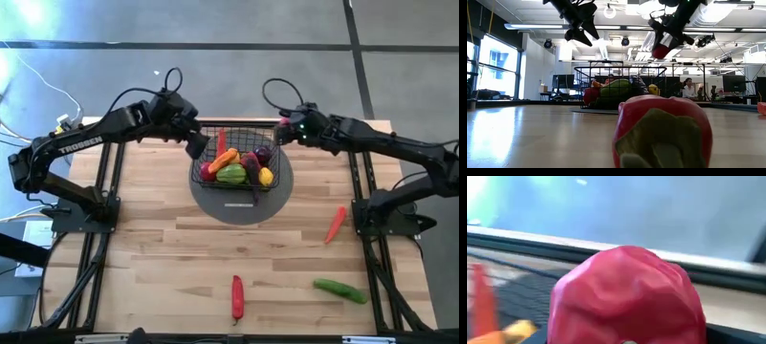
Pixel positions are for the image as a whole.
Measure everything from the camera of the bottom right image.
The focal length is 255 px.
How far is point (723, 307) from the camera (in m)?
0.329
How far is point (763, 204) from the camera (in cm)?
142.4
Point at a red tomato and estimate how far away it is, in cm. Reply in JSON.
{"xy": [625, 337], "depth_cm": 7.7}
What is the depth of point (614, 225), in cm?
156.9
